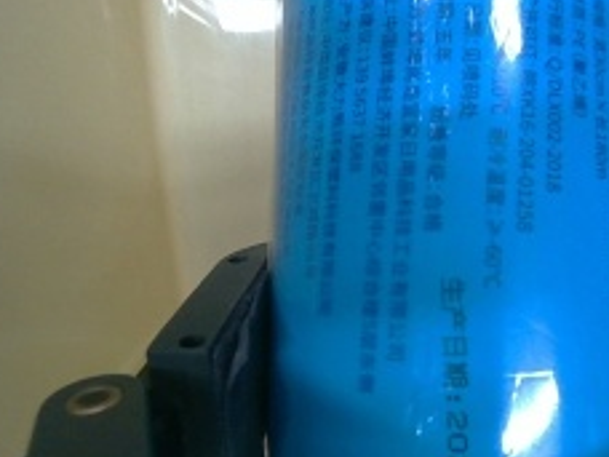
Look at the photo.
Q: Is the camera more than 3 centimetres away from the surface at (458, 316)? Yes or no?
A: Yes
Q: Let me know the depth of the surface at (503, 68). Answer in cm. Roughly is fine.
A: 7 centimetres
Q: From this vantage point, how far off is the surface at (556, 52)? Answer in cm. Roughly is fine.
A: 7 centimetres
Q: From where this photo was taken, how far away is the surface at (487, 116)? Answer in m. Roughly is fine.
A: 0.07 metres
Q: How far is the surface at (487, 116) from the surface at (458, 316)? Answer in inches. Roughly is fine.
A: 1 inch
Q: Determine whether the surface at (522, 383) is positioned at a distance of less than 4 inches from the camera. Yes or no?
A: Yes
